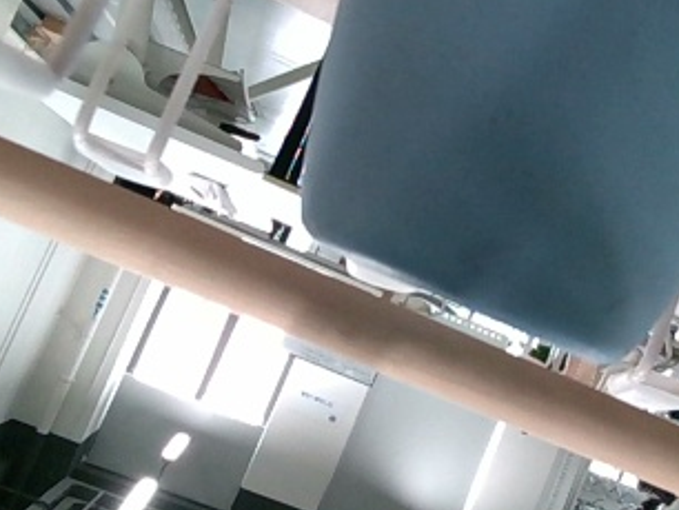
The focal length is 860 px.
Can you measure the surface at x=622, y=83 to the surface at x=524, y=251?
About 2.5 cm

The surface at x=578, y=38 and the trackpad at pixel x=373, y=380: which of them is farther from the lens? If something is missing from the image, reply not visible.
not visible

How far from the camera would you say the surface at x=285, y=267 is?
About 16.3 cm

